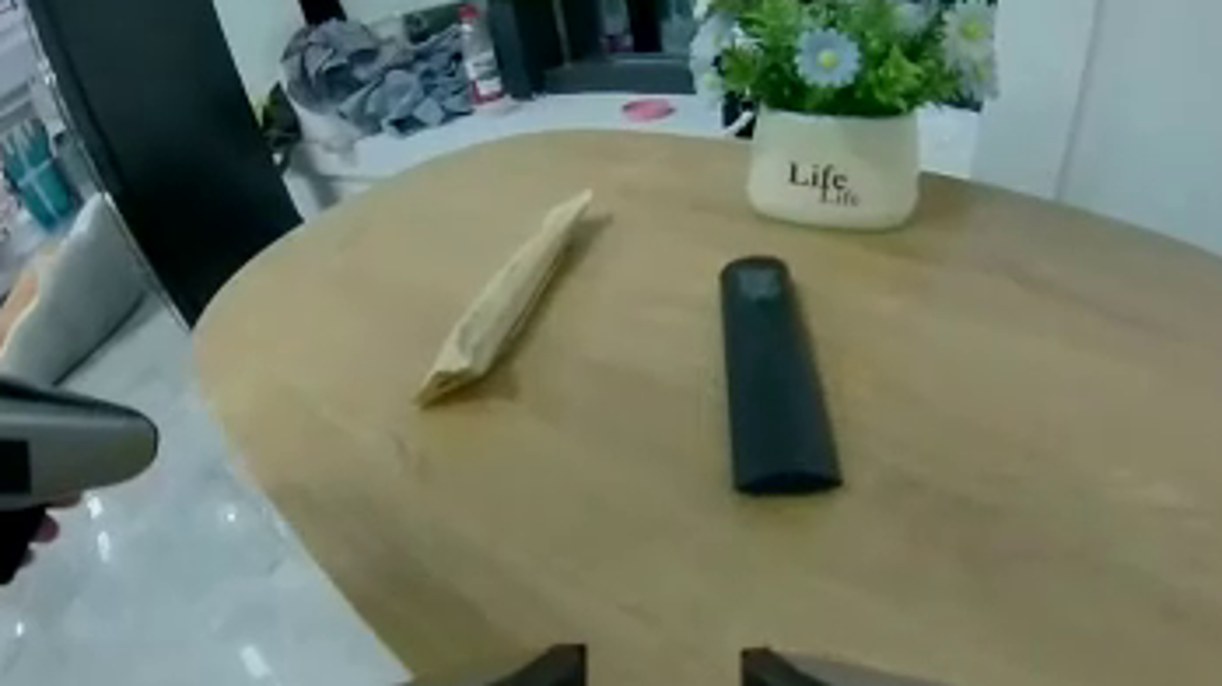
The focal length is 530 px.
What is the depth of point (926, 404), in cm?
23.0
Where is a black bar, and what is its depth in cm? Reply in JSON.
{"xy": [765, 372], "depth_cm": 23.6}
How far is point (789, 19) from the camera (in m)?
0.27
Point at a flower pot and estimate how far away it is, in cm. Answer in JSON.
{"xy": [838, 110], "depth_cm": 30.2}
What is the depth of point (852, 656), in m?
0.16
